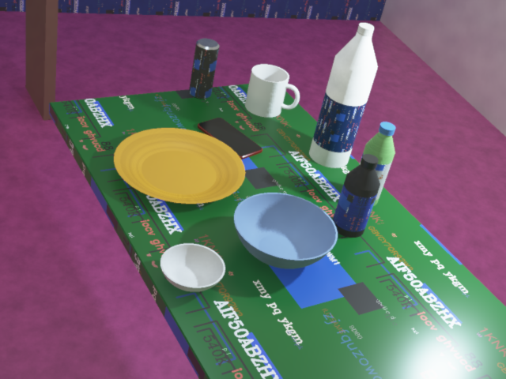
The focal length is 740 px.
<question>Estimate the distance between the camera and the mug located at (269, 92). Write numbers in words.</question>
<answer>one hundred sixty-eight centimetres</answer>
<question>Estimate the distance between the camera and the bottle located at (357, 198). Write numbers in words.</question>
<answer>one hundred thirty-five centimetres</answer>
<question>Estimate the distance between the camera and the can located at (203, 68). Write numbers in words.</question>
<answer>one hundred sixty-seven centimetres</answer>
